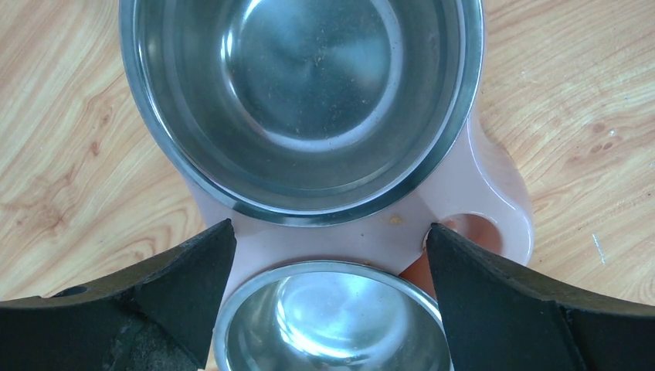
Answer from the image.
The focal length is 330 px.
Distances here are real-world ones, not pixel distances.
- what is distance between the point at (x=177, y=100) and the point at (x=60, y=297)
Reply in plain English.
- Straight-line distance, the point at (x=177, y=100) to the point at (x=60, y=297): 9.6 centimeters.
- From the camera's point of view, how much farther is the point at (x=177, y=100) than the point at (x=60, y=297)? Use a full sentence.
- The depth gap between the point at (x=60, y=297) and the farther point at (x=177, y=100) is 7.4 centimeters.
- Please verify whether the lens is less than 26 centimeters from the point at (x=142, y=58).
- yes
